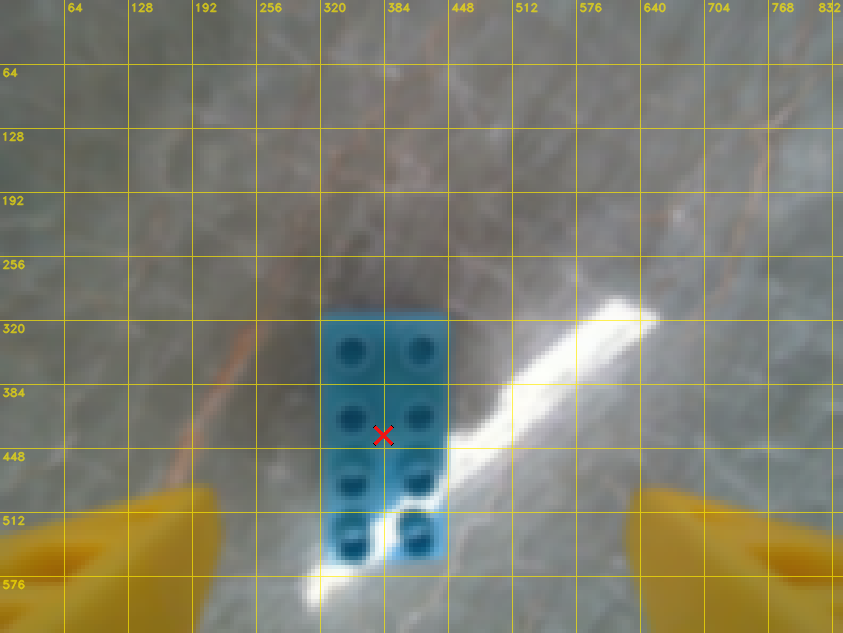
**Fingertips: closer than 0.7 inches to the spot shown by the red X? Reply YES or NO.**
NO

